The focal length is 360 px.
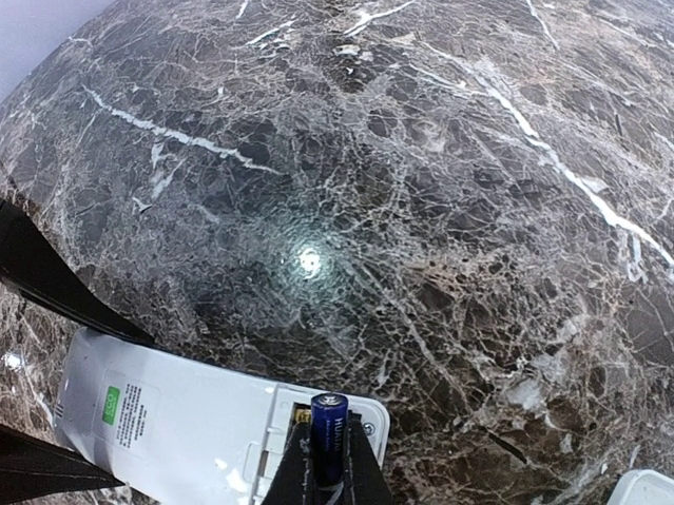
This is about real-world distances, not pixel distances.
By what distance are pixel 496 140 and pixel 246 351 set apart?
0.459ft

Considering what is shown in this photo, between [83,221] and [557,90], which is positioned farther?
[83,221]

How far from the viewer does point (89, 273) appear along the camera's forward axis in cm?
16.3

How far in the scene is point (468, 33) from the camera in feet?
0.613

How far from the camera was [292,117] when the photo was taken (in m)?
0.178

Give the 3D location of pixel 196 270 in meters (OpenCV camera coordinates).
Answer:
(-0.061, 0.008, 0.150)

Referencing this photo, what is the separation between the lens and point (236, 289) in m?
0.142

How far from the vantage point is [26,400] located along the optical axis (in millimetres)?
137

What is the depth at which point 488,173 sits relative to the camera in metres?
0.143

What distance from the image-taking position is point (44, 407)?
0.439 ft

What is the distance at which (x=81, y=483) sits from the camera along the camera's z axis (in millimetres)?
88

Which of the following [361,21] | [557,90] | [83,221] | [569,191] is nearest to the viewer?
[569,191]

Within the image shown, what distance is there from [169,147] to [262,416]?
160mm

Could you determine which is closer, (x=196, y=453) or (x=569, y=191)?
(x=196, y=453)

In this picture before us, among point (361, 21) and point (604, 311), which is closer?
point (604, 311)

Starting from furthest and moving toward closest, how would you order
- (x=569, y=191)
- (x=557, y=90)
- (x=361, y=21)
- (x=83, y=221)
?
(x=361, y=21), (x=83, y=221), (x=557, y=90), (x=569, y=191)

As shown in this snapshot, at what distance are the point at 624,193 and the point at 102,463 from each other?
246 millimetres

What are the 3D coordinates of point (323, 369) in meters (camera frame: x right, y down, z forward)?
(-0.005, 0.041, 0.122)

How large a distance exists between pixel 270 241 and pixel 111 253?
3.64 inches

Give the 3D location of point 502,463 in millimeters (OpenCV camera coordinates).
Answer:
(55, 69, 97)

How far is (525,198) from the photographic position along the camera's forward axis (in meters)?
0.135

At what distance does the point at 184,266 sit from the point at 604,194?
0.625ft

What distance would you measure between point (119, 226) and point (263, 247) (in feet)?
0.299
